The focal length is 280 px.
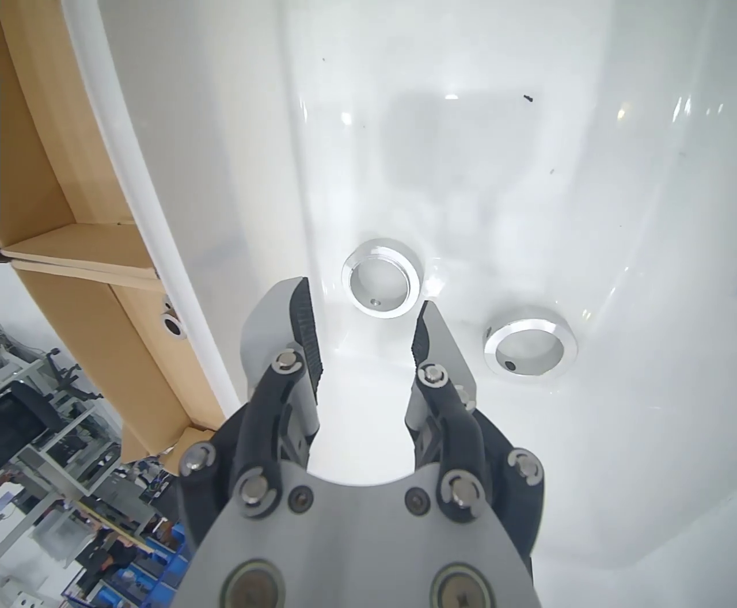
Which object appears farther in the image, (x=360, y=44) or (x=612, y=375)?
(x=612, y=375)

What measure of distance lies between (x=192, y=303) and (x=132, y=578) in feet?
20.018

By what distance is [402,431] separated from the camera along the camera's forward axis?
10.19 inches

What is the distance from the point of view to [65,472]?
256.2cm

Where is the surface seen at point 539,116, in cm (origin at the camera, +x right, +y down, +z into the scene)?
(7.9, -8.3, 11.4)

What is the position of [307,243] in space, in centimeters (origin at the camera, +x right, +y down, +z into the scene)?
(-3.4, -4.3, 18.4)

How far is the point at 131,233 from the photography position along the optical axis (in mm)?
205

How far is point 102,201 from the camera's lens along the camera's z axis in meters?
0.224

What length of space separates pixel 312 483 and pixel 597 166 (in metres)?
0.166

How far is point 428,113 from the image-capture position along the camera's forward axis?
12.6 centimetres

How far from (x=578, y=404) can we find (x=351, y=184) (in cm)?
21.0

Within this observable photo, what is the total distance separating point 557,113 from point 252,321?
0.152 metres

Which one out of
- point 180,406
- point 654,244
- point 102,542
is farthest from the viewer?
point 102,542

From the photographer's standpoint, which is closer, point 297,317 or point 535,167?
point 297,317

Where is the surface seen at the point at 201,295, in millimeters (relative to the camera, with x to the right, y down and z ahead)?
(-64, -5, 110)

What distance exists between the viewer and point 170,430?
0.395m

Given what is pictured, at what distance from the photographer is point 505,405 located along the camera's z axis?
204 mm

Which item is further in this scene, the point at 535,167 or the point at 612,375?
the point at 612,375

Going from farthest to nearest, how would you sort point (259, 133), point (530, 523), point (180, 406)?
1. point (180, 406)
2. point (259, 133)
3. point (530, 523)

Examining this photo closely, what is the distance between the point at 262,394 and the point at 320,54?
154 millimetres

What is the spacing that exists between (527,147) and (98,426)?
449.4 centimetres

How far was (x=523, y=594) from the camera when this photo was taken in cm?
4.5

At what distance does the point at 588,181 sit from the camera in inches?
4.72
